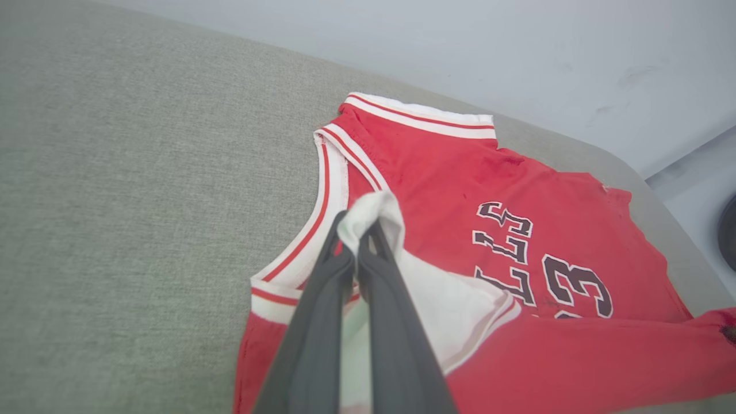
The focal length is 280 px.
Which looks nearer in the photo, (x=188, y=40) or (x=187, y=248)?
(x=187, y=248)

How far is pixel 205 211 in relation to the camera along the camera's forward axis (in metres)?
0.18

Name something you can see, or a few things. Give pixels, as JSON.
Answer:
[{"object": "pale floor", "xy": [701, 189]}, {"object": "white sleeve", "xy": [374, 215]}]

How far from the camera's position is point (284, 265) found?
0.17m

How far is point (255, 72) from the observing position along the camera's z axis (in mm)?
289

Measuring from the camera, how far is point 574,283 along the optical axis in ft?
0.83

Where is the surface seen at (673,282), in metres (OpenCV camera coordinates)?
(0.378, 0.109, 0.326)

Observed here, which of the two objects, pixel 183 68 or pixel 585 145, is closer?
pixel 183 68

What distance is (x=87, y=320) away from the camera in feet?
0.41

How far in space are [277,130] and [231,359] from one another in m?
0.17

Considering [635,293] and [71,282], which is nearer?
[71,282]

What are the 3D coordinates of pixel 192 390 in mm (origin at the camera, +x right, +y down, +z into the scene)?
(-80, 91, 126)

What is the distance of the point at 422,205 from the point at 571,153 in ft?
1.14

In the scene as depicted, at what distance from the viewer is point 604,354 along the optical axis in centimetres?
20.5

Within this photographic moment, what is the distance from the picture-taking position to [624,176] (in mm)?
458

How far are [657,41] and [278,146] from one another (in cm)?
79.9

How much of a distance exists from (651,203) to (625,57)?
35.0 cm

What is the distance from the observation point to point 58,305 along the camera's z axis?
0.412ft
